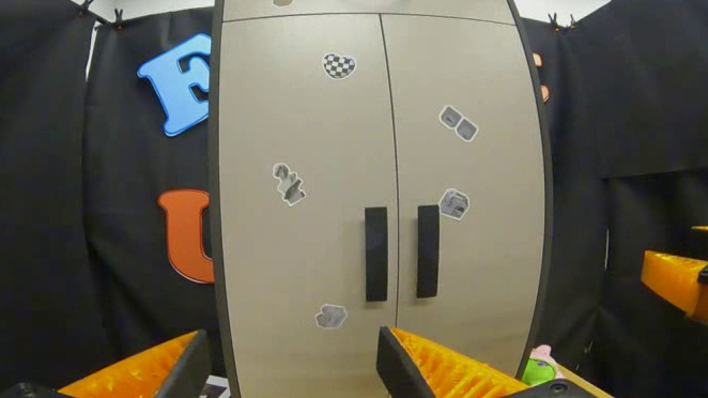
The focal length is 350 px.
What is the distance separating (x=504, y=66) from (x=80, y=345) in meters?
1.28

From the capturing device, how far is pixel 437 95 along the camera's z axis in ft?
1.56

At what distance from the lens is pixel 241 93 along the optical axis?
435 mm

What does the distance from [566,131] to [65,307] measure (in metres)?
1.67

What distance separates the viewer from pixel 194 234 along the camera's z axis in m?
0.91

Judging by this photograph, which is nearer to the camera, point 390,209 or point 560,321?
point 390,209

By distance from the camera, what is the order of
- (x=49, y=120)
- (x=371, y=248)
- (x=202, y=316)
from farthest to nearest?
(x=202, y=316), (x=49, y=120), (x=371, y=248)

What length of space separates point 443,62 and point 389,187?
239 mm

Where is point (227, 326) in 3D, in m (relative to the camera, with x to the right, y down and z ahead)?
(-0.184, 0.223, 0.454)

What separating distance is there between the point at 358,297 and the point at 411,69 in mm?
390

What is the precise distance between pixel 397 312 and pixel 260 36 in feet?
1.68

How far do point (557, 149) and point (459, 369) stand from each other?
3.661 feet

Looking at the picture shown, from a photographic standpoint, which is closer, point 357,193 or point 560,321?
point 357,193

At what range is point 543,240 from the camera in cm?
51.6

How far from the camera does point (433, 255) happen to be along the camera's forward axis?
18.67 inches

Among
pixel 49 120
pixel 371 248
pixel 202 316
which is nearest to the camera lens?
pixel 371 248

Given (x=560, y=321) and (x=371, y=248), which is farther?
(x=560, y=321)

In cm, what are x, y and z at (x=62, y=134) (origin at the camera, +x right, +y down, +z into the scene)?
(-79.8, -19.9, 66.4)

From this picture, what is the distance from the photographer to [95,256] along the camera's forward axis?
831 mm

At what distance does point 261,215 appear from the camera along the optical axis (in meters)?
0.45

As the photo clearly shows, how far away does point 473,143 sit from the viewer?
1.602 ft

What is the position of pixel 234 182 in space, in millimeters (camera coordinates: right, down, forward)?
(-162, -25, 440)

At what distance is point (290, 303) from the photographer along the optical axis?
0.46 m
